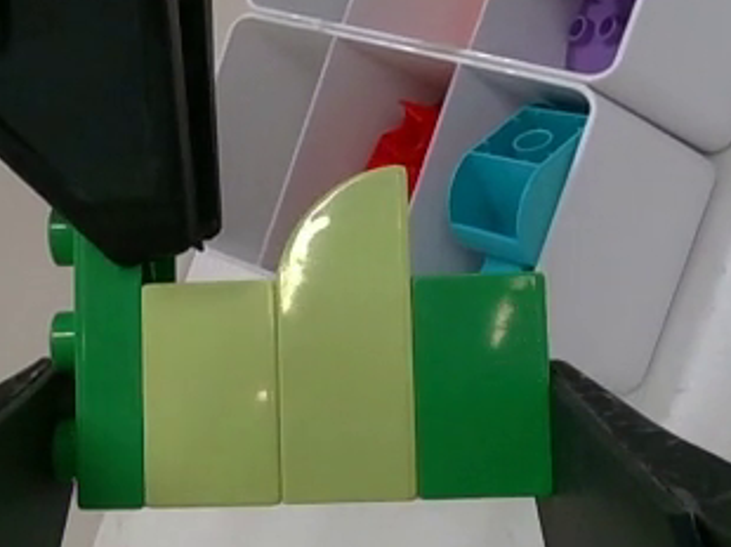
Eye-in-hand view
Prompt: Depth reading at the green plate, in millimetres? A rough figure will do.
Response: 128

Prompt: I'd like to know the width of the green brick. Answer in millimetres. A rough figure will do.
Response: 18

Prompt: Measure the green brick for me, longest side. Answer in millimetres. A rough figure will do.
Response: 30

